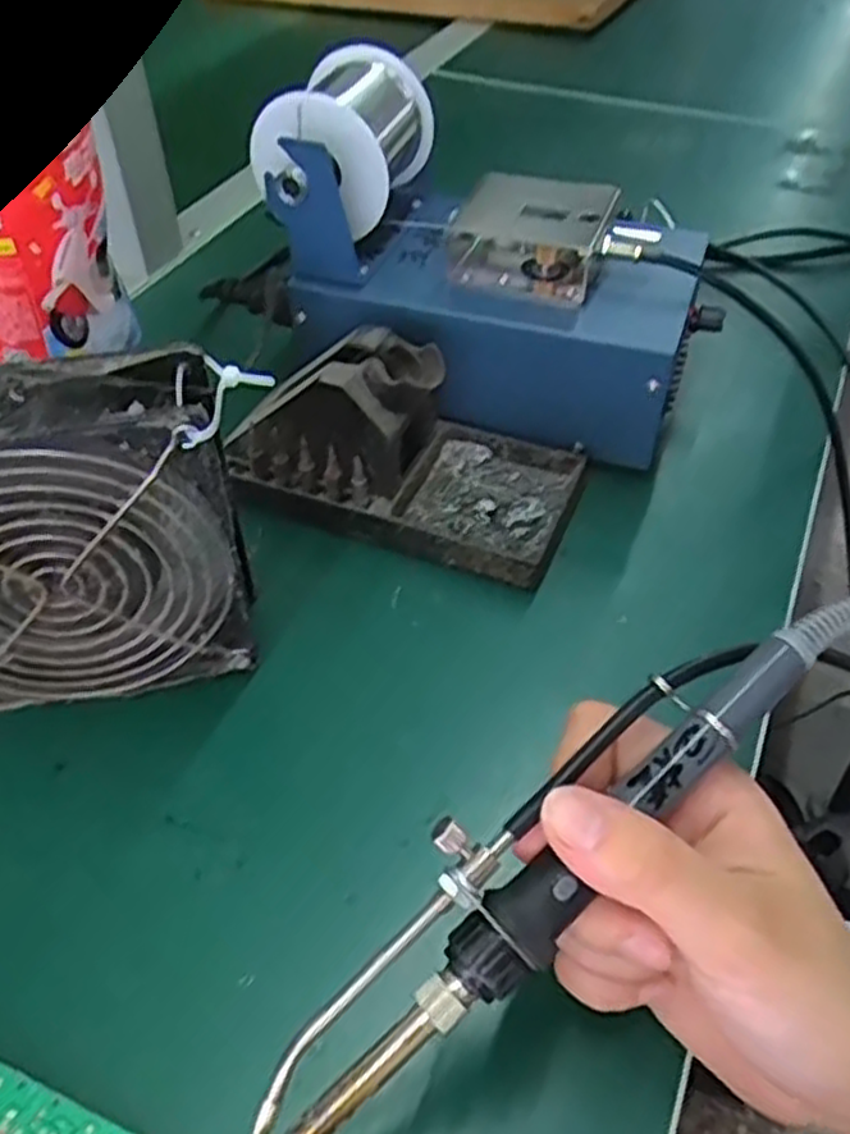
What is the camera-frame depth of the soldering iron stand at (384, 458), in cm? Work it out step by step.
Edges: (242, 419), (567, 527)
True size across the view: about 14.9 cm
Size in pixels = sqrt((567 - 242)^2 + (527 - 419)^2) = 342 px
Focal length: about 900 px
Distance from the camera = focal length * true size / size in pixels = 900 * 14.9 / 342 = 39.2 cm
